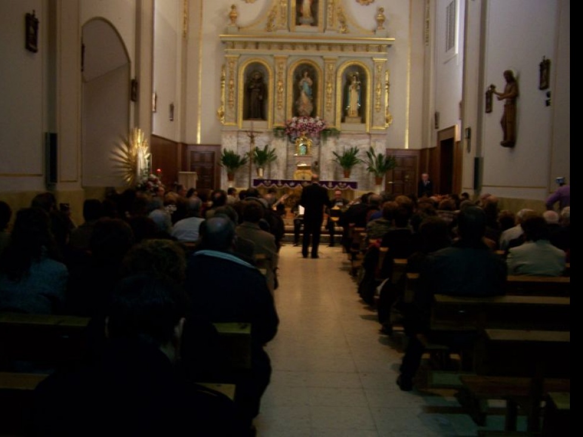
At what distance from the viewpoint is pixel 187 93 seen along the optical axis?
19.3m

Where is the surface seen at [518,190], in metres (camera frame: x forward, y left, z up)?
(11.38, -3.60, 0.44)

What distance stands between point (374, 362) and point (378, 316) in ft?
3.86

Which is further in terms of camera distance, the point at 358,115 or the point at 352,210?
the point at 358,115

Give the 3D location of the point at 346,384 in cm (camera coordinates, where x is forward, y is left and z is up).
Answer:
(489, -38, -114)

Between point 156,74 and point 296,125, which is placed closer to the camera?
point 156,74

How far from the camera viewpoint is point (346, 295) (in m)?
8.37

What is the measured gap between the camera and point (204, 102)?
1948cm

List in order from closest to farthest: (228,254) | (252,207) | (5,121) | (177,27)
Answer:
(228,254) → (252,207) → (5,121) → (177,27)

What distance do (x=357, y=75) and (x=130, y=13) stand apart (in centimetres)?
784

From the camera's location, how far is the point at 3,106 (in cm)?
801

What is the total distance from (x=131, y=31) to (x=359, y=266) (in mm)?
7142

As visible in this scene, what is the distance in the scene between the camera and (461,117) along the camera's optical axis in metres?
14.6

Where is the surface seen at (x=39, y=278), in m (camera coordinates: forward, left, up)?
(3.65, 1.30, -0.31)

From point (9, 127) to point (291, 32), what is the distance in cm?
1221

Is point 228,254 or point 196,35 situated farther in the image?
point 196,35

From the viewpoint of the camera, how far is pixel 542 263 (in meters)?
5.27

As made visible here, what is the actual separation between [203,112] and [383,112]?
492 cm

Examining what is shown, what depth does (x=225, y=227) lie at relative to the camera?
3684 millimetres

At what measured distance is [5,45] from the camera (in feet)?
26.3

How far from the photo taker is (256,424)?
4.12 m

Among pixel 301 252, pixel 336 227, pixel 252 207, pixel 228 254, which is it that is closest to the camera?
pixel 228 254

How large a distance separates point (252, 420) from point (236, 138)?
15.9 meters
